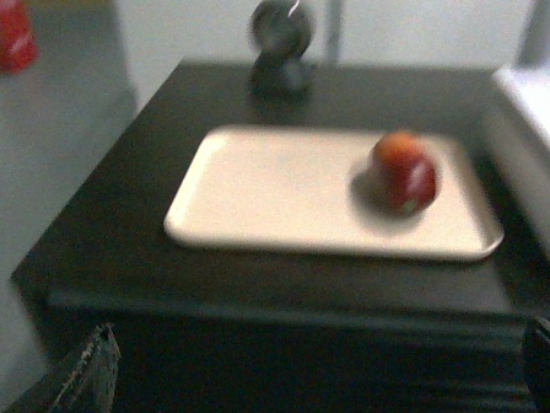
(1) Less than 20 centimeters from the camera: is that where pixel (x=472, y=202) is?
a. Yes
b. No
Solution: b. No
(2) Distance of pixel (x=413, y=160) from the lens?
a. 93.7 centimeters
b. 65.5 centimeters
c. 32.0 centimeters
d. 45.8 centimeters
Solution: d. 45.8 centimeters
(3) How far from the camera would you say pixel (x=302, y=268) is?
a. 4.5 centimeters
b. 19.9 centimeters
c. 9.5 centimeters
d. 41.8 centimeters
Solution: d. 41.8 centimeters
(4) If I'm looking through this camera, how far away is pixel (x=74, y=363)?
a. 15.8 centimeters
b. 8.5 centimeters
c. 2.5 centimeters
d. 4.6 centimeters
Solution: b. 8.5 centimeters
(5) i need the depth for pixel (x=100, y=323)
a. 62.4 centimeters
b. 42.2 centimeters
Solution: b. 42.2 centimeters
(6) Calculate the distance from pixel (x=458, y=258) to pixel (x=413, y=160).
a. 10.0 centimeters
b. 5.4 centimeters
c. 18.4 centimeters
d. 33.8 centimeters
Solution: a. 10.0 centimeters
